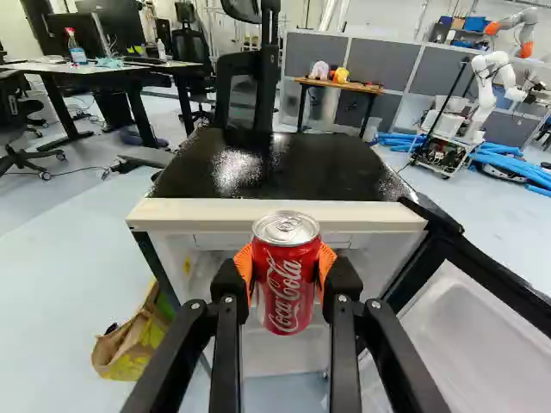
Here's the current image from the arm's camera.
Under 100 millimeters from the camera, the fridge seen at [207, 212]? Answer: No
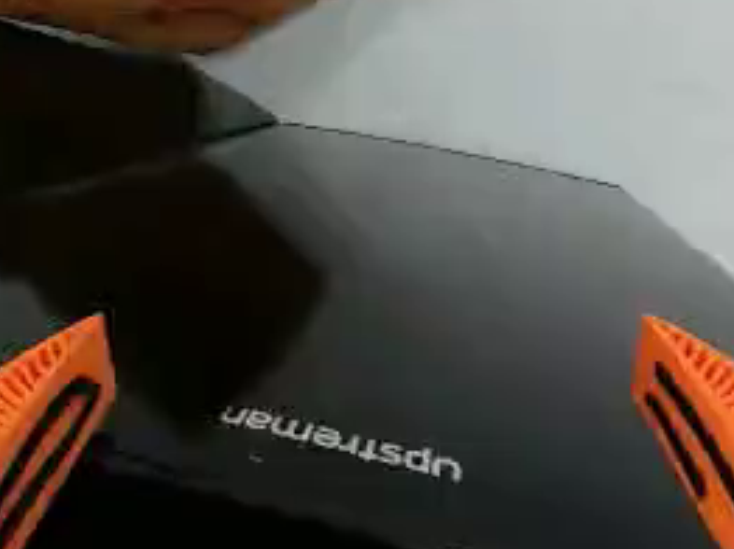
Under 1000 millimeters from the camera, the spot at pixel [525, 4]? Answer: Yes
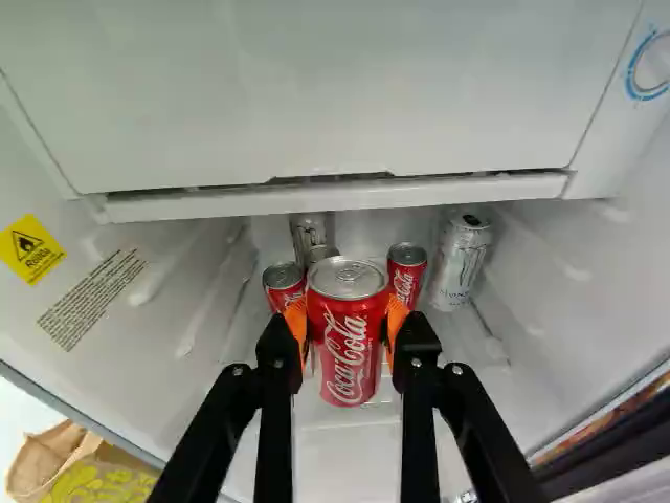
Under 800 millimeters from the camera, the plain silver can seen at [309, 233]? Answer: Yes
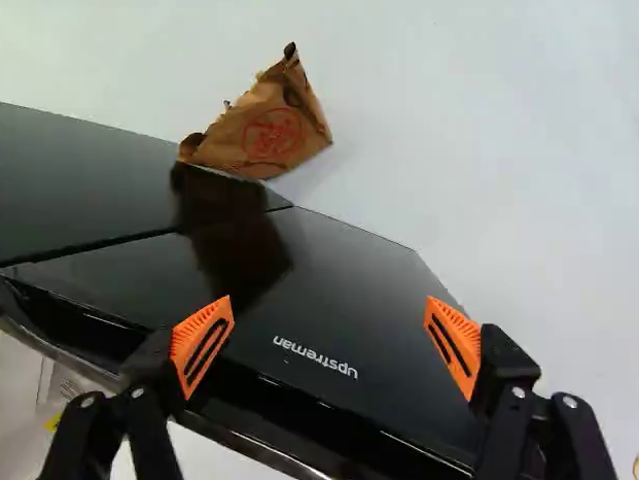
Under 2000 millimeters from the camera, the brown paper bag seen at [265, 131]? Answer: Yes
